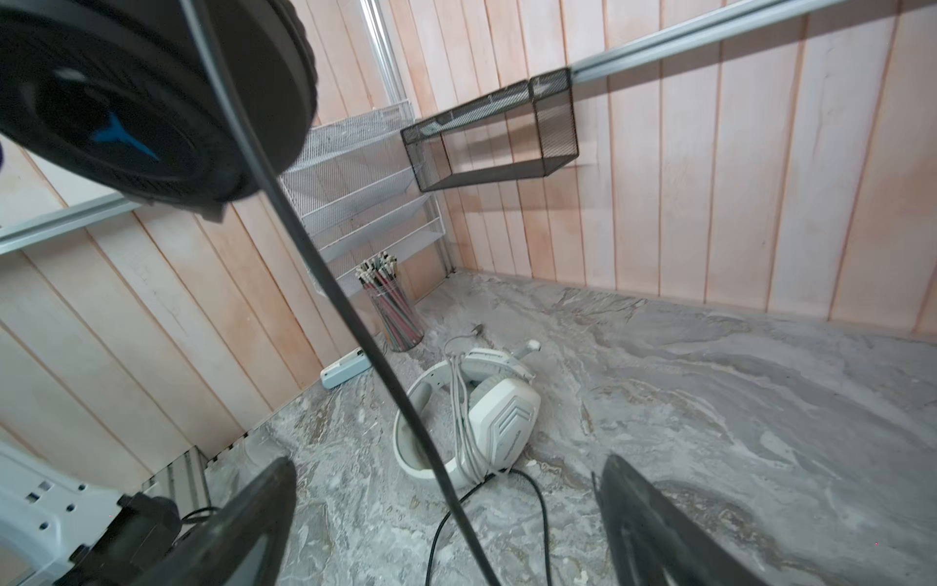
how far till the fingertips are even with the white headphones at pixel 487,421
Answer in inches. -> Close to 8.0 in.
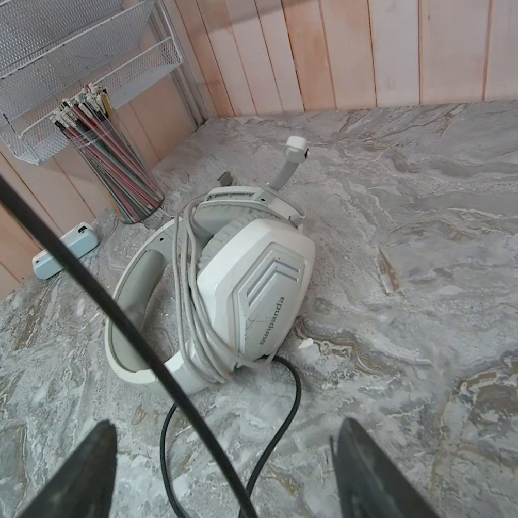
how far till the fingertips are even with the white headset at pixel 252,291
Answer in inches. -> Close to 5.3 in.
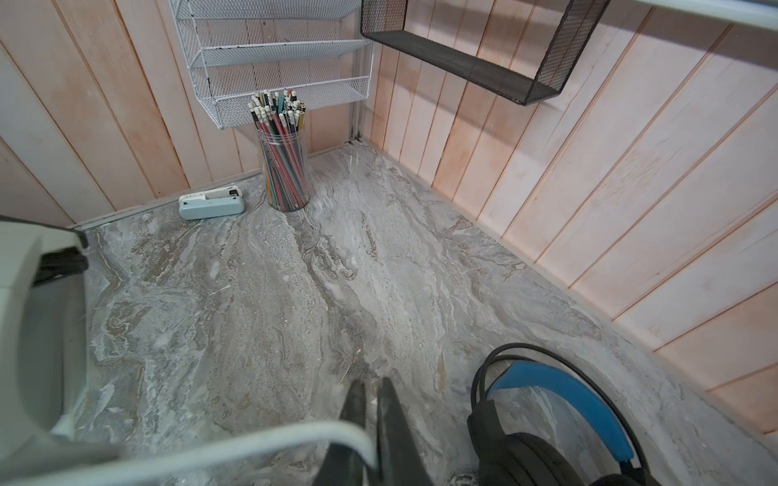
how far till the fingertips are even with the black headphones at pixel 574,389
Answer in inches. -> Close to 6.2 in.
